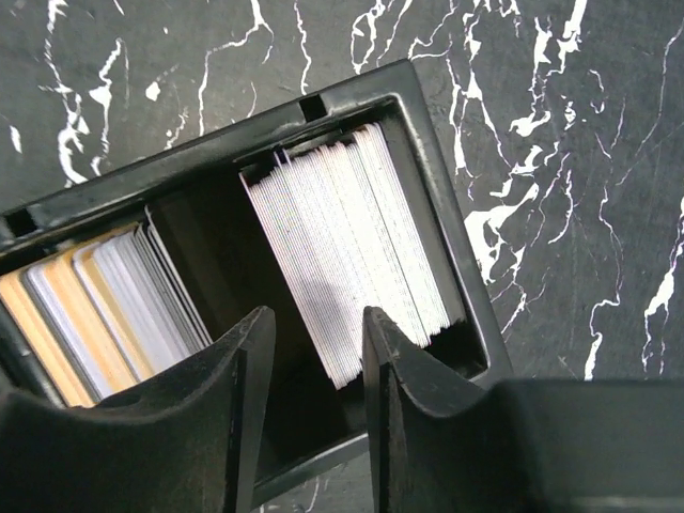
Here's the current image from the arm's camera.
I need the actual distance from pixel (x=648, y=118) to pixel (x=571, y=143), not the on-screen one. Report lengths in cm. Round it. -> Pixel (x=648, y=118) and pixel (x=571, y=143) sit about 5 cm from each other.
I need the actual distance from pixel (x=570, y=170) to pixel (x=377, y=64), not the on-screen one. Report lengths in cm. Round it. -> The Euclidean distance from pixel (x=570, y=170) to pixel (x=377, y=64) measures 12 cm.
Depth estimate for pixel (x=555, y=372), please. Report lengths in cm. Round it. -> Seen from the camera, pixel (x=555, y=372) lies at a depth of 27 cm.
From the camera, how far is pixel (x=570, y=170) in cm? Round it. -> Pixel (x=570, y=170) appears at a camera distance of 25 cm.
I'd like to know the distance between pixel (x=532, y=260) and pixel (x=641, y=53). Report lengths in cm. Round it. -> The direct distance between pixel (x=532, y=260) and pixel (x=641, y=53) works out to 12 cm.
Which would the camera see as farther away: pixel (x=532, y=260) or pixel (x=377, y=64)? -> Of the pair pixel (x=532, y=260) and pixel (x=377, y=64), the one farther out is pixel (x=532, y=260).
